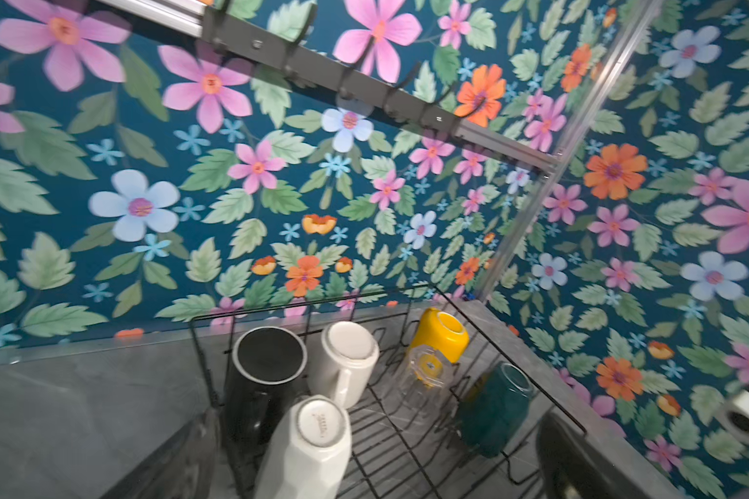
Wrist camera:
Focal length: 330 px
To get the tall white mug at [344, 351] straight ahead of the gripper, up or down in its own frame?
The gripper should go down.
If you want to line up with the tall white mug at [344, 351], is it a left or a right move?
My answer: left.
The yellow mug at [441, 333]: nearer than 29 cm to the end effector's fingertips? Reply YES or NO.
NO.
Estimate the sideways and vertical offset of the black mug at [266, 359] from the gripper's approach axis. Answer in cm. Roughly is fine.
Move the gripper 12 cm left and 18 cm down.
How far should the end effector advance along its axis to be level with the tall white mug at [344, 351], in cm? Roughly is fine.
Roughly 26 cm.
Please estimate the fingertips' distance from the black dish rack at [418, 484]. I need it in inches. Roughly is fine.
Something like 1 in.
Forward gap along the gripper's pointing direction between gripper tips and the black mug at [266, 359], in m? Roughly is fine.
Something like 0.21 m.
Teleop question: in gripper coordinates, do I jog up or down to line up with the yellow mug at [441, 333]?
The gripper should go down.
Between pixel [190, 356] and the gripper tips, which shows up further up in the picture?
In the picture, pixel [190, 356] appears further up.
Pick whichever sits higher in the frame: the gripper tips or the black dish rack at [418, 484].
The gripper tips are higher in the frame.
